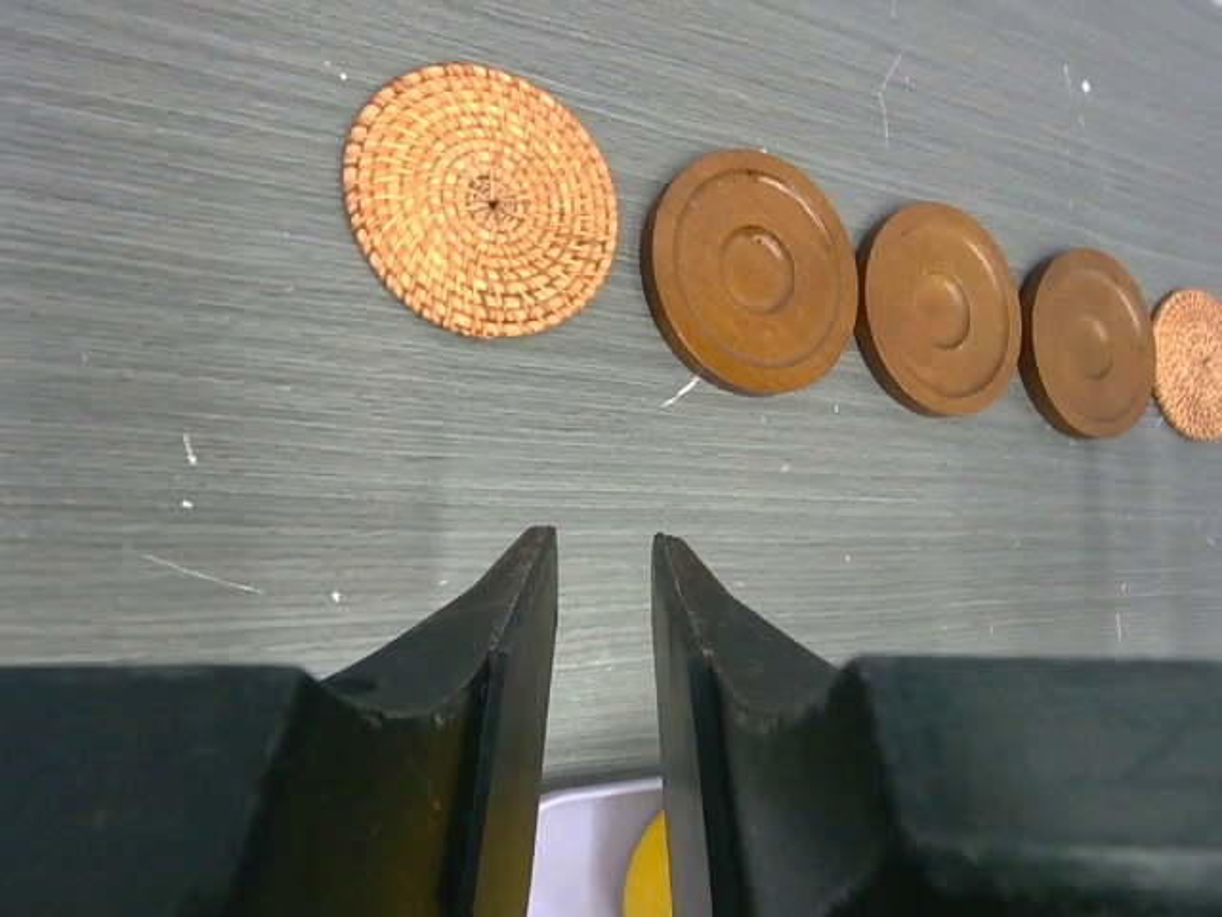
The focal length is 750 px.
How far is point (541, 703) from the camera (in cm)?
12.1
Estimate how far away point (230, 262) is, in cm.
24.9
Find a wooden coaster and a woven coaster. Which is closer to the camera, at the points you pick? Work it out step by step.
Wooden coaster: at (478, 186), depth ≈ 28.1 cm
Woven coaster: at (1190, 314), depth ≈ 47.3 cm
Compare the depths: 28.1 < 47.3
Closer: wooden coaster
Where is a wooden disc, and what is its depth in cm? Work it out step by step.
Pixel: (749, 272)
Edge pixels: (749, 151), (749, 392)
Apparent span = 392 − 151 = 241 px
Physical span ≈ 10.8 cm
Distance from the camera = focal length × physical span / apparent span = 750 × 10.8 / 241 = 33.6 cm
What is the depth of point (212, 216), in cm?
24.7
